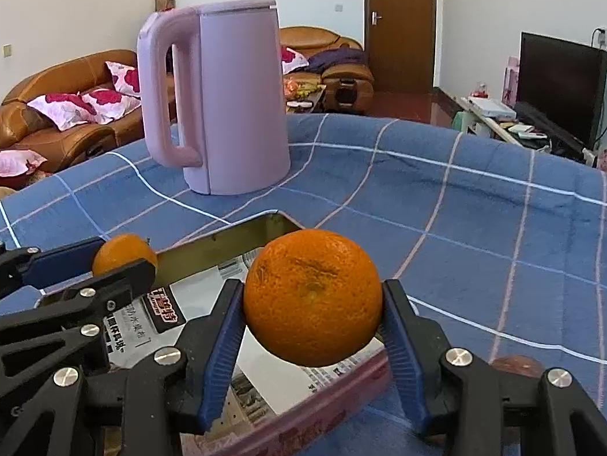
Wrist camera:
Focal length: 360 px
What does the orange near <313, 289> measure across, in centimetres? Approximately 4.2cm.
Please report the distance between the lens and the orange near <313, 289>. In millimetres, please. Approximately 98mm.
